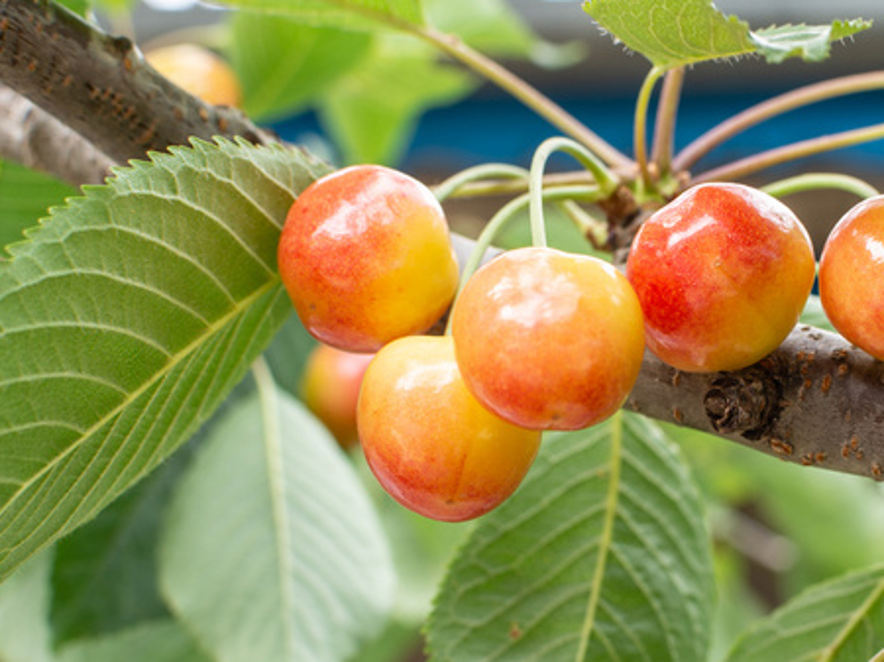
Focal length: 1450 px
If you stretched a string from the cluster of cherries near (663, 307) straight to the green leaf near (574, 625), how long would it be? 2.7 inches.
How much distance separates the camera from the green leaf near (574, 625)? 8.6 inches.
What's the distance between pixel (668, 321) and the cherry near (549, 338)? 0.7 inches.
